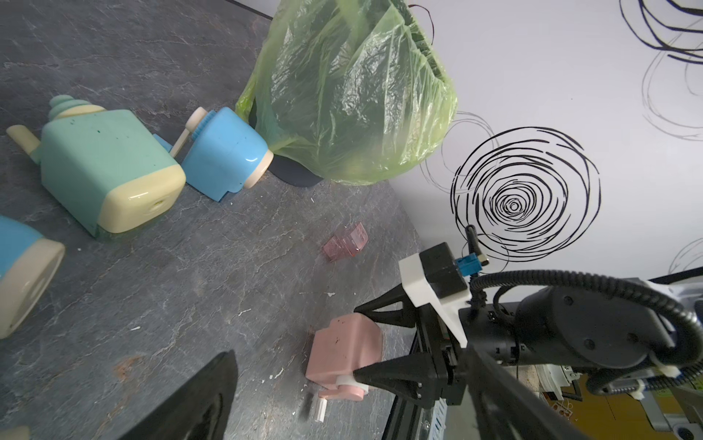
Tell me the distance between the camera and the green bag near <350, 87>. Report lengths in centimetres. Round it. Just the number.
22
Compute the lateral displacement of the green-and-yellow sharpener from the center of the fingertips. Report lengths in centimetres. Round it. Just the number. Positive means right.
-16
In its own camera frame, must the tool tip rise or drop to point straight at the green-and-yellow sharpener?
up
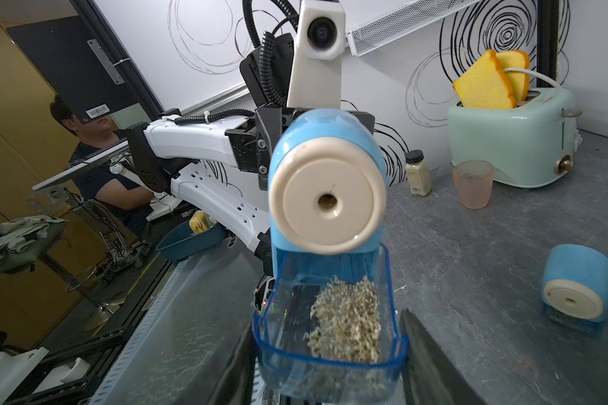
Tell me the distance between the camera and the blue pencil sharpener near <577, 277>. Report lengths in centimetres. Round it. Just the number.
27
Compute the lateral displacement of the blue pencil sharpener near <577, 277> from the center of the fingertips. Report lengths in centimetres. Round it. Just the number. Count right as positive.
+28
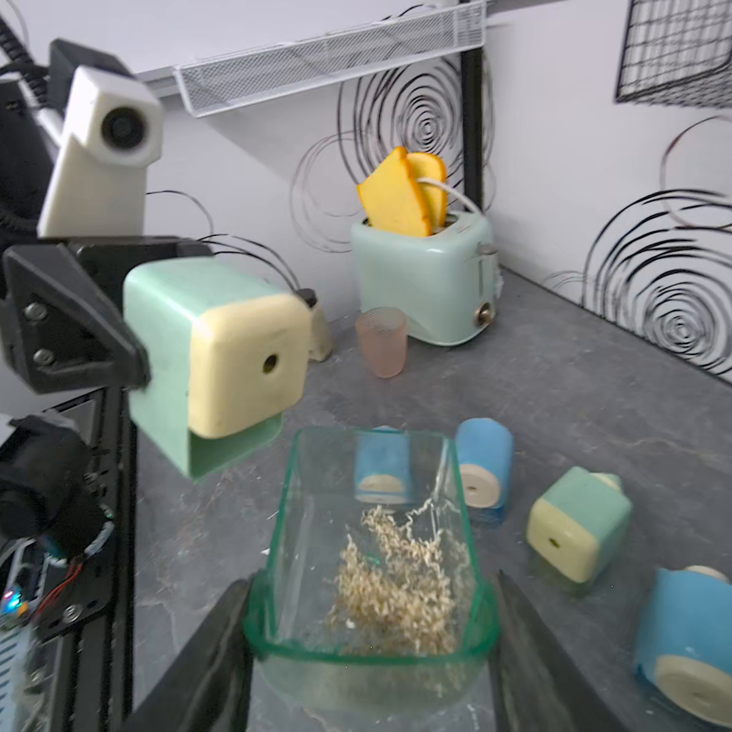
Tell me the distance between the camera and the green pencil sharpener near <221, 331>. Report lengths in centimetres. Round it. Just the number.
14
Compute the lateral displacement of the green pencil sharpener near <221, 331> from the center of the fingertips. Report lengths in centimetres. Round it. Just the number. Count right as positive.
-5
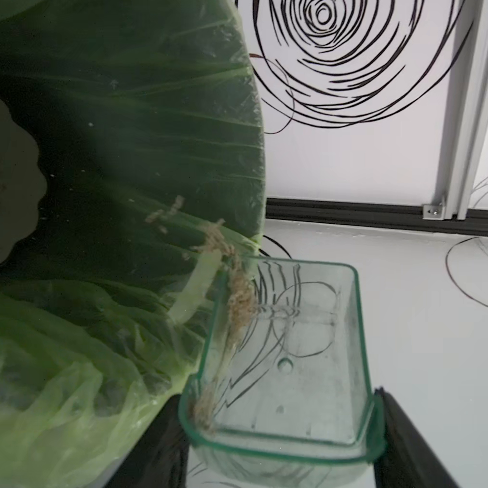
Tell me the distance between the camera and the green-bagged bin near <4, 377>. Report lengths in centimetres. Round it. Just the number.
9
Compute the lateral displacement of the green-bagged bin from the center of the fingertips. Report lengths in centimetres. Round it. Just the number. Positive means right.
-8
